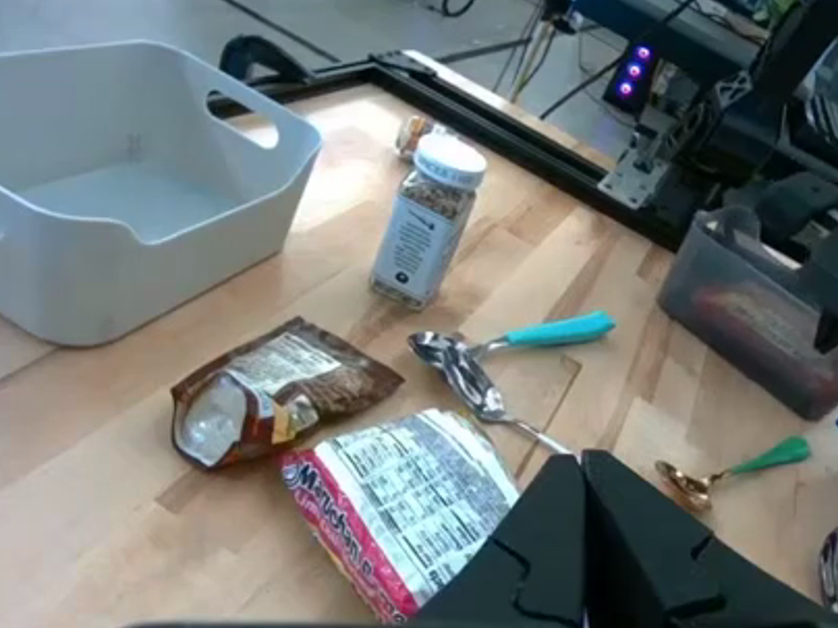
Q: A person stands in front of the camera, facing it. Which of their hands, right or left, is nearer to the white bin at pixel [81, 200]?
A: right
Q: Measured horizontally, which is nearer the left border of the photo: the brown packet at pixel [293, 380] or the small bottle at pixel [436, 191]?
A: the brown packet
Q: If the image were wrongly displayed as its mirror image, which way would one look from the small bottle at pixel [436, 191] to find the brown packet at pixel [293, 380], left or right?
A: right
